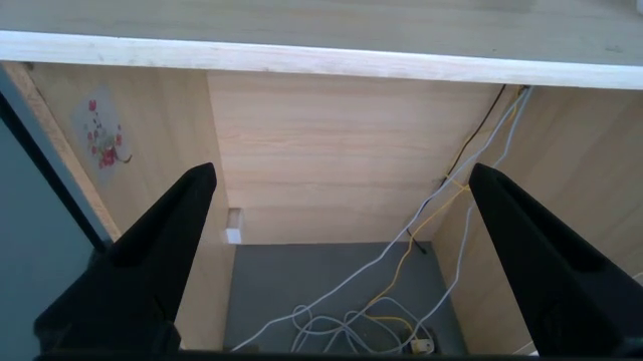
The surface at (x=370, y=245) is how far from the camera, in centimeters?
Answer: 119.1 centimeters
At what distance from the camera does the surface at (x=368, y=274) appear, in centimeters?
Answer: 112.5 centimeters
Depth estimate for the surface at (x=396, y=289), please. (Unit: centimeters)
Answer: 110.3 centimeters
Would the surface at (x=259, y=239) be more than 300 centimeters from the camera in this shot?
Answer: nope
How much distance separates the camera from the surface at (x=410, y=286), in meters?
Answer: 1.115 meters
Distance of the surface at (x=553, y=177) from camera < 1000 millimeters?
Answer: yep
